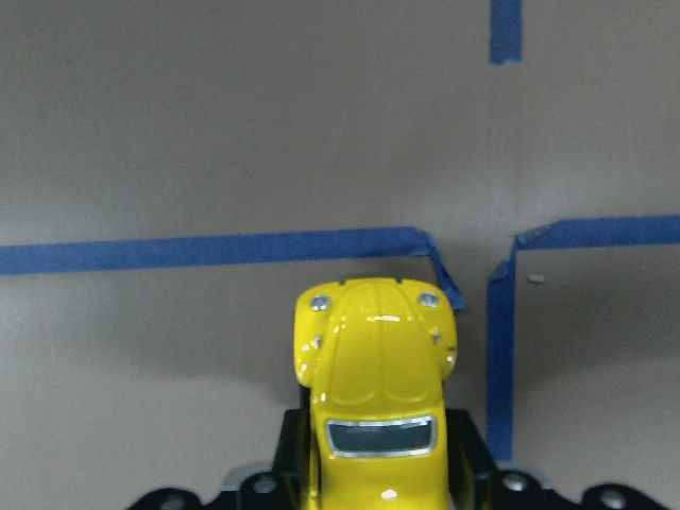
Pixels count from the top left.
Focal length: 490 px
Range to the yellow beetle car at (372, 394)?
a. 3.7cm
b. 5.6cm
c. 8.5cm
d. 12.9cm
d
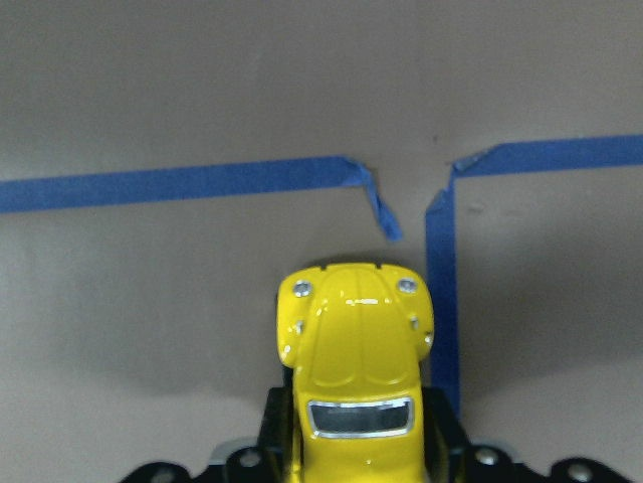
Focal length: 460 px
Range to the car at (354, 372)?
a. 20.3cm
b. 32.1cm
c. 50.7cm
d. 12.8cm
d
